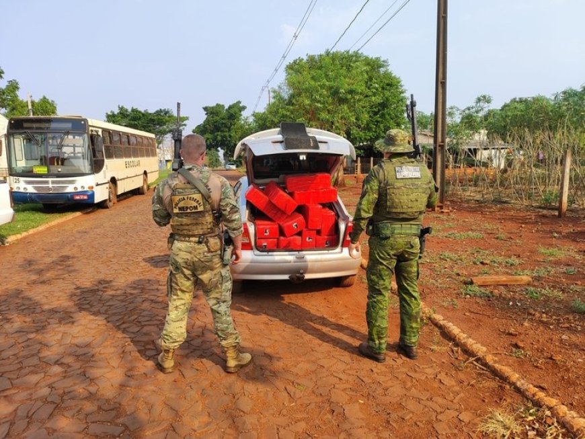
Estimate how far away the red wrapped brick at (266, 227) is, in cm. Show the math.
Edges: (255, 228), (278, 228)
Physical span: about 28.1 cm
Span in the image = 278 - 255 = 23 px
Focal length: about 410 px
Distance = focal length * physical span / span in the image = 410 * 28.1 / 23 = 500.9 cm
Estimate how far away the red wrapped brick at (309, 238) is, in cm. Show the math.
Edges: (307, 228), (307, 250)
Physical span: about 25.9 cm
Span in the image = 250 - 228 = 22 px
Distance = focal length * physical span / span in the image = 410 * 25.9 / 22 = 482.7 cm
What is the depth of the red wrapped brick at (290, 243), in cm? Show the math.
Edges: (277, 242), (301, 242)
Physical span: about 28.5 cm
Span in the image = 301 - 277 = 24 px
Distance = focal length * physical span / span in the image = 410 * 28.5 / 24 = 486.9 cm
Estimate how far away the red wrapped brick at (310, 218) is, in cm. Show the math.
Edges: (311, 204), (311, 230)
Physical span: about 31.0 cm
Span in the image = 230 - 204 = 26 px
Distance = focal length * physical span / span in the image = 410 * 31.0 / 26 = 488.8 cm
